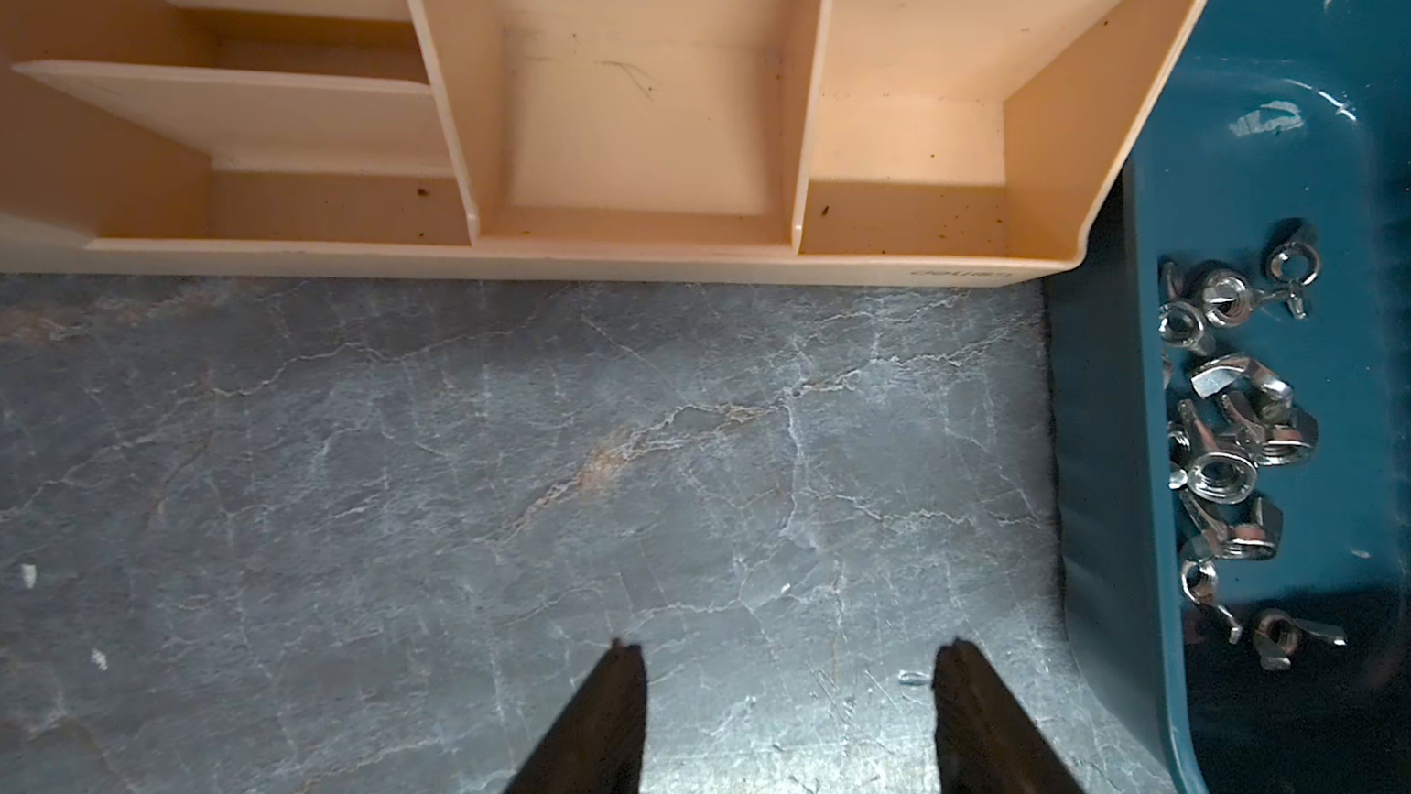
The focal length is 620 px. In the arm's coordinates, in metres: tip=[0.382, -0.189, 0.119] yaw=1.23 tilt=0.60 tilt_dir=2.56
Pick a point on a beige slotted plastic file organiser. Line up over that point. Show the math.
Beige slotted plastic file organiser: pixel (439, 37)
Going straight down, the gripper lands at: (737, 524)
Error right in the image ≈ -0.068 m
Error up in the image ≈ 0.110 m
Image right, in the arm's axes = (cos(yaw), sin(yaw)) = (cos(1.23), sin(1.23)) = (0.334, 0.942)
Image up, in the arm's axes = (-sin(yaw), cos(yaw)) = (-0.942, 0.334)
Move = error right * image right + error up * image up = -0.068 * (0.334, 0.942) + 0.110 * (-0.942, 0.334) = (-0.126, -0.027) m
Goal = tip + move = (0.382, -0.189) + (-0.126, -0.027) = (0.256, -0.216) m
Distance to move = sqrt((-0.126)^2 + (-0.027)^2) = 0.129 m
Lined up before the move (within 0.02 m)? 0.129 >= 0.02, so no
